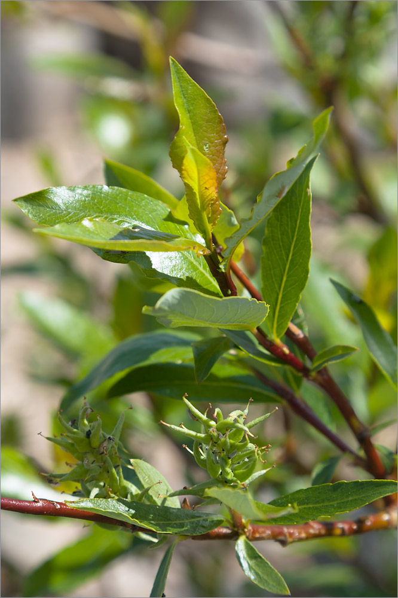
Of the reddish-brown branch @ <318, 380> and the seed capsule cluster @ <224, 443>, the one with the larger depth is the reddish-brown branch.
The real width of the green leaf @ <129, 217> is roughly 0.4 inches.
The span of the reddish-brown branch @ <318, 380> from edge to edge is 0.1 inches.
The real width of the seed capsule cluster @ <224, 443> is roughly 0.5 inches.
